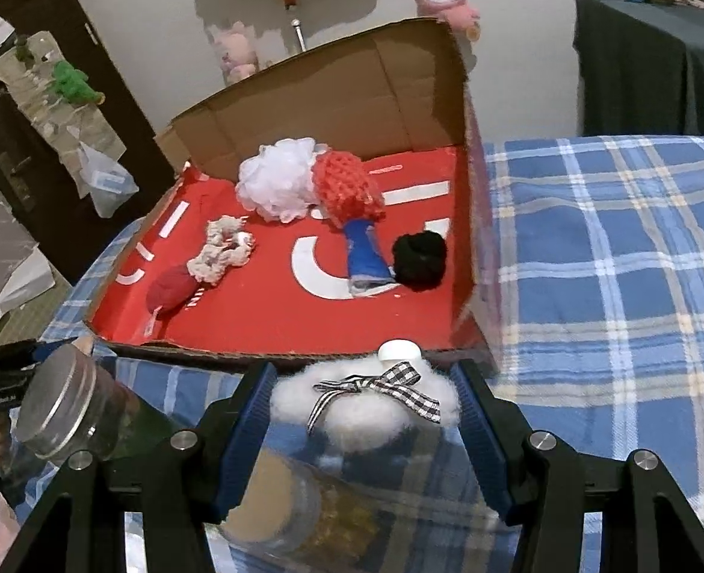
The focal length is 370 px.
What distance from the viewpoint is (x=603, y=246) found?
205 mm

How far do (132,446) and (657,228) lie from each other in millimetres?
337

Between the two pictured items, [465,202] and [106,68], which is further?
[106,68]

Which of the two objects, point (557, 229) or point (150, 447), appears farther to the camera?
point (557, 229)

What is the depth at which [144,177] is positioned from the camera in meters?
1.483

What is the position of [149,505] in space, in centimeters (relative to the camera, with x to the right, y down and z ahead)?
(-3.8, 4.1, 5.3)

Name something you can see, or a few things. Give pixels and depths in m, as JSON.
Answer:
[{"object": "checked ribbon bow", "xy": [381, 384], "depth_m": 0.103}, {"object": "white fluffy puff", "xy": [363, 411], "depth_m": 0.098}]

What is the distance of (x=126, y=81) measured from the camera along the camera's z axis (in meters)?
1.318

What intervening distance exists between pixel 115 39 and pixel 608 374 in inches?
76.58

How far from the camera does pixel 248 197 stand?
14.30 inches

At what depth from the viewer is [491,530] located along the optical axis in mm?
132

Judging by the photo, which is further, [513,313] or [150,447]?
[513,313]

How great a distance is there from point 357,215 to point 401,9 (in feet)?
3.417

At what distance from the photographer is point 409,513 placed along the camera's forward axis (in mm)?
153

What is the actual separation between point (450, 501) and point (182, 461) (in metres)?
0.132

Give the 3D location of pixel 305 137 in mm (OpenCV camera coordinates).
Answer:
(-52, -165, 387)

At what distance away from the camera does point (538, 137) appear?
114.4 cm

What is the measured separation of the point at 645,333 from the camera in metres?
0.158
